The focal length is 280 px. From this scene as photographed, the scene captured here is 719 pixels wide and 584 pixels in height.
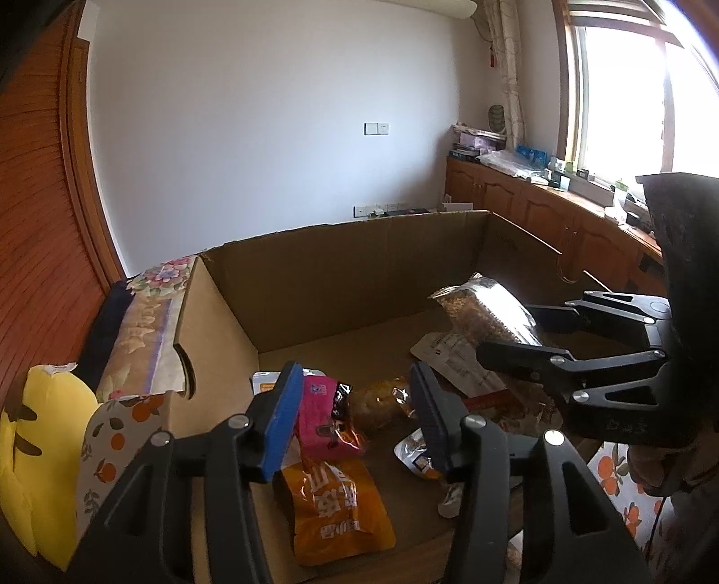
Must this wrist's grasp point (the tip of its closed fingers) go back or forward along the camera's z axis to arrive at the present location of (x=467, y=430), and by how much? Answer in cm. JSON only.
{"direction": "back", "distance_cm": 6.0}

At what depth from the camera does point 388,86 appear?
145.1 centimetres

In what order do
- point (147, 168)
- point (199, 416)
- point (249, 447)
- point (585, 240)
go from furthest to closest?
point (147, 168) → point (585, 240) → point (199, 416) → point (249, 447)

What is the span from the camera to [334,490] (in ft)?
0.493

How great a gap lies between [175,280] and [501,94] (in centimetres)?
245.7

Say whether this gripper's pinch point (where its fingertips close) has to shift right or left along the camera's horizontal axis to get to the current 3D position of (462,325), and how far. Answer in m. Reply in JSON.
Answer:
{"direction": "right", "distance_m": 0.062}

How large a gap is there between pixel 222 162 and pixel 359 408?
1.768 m

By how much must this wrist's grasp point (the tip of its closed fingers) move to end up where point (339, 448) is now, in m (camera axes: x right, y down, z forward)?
(-0.012, 0.069, 0.040)

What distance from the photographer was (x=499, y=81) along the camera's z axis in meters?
1.448

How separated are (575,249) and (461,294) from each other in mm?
1413

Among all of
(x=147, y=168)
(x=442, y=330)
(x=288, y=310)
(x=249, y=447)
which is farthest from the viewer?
(x=147, y=168)

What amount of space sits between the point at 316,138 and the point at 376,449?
1799 mm

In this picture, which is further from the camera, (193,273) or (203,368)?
(193,273)

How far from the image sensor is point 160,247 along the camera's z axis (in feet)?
5.145

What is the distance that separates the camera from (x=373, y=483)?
162mm

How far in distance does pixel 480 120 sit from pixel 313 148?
1378 mm

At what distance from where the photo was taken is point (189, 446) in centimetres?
6.3

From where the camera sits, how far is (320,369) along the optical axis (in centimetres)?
26.4

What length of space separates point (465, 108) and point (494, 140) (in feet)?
1.229

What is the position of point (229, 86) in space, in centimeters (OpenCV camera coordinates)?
(-76.6, -126.7, 115.3)

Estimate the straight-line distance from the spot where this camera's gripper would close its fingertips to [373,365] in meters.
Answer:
0.142

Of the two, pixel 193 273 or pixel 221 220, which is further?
pixel 221 220

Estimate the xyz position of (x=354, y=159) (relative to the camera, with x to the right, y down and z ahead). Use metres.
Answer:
(-0.019, -0.940, 1.714)

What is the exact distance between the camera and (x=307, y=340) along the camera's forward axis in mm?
291

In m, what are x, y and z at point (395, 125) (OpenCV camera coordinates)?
(0.264, -1.198, 1.635)

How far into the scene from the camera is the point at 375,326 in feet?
1.027
